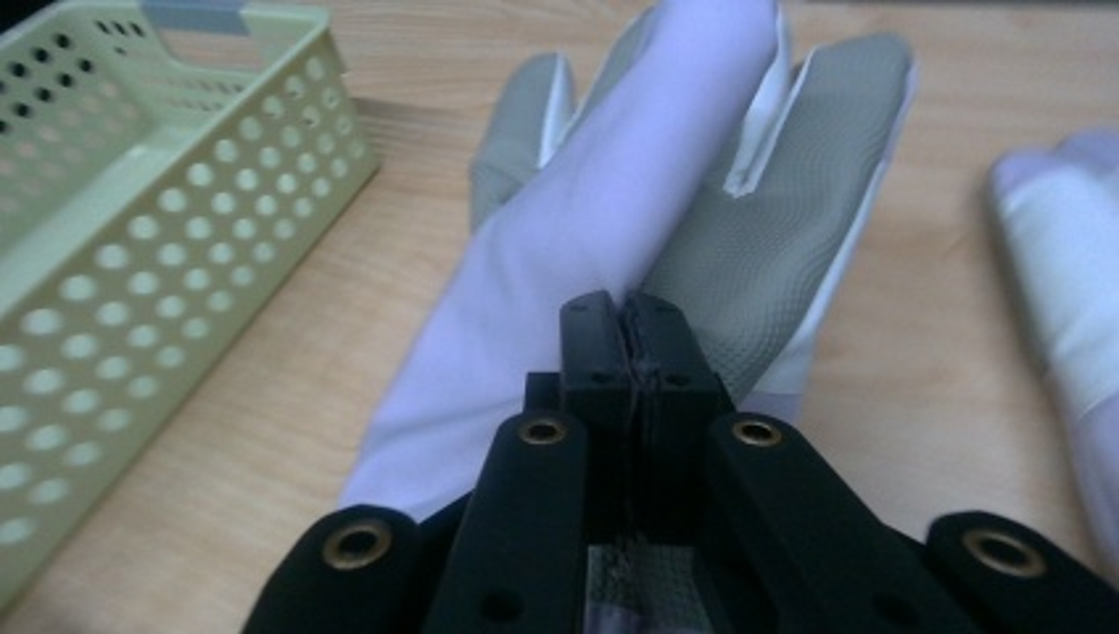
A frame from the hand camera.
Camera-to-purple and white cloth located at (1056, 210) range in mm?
199 millimetres
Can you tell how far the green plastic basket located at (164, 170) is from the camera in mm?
213 millimetres
